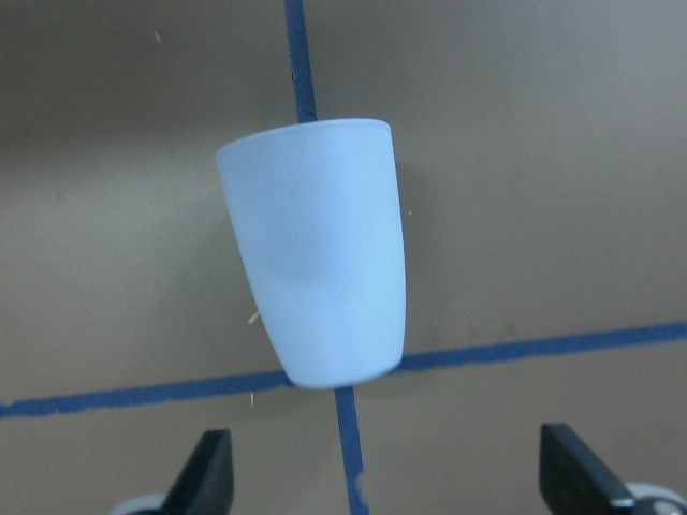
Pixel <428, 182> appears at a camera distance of 0.265 m.
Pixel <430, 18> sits 0.268 m from the camera.
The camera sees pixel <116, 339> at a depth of 0.263 m.
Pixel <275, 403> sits 0.262 m from the camera.
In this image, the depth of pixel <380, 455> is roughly 0.261 m.
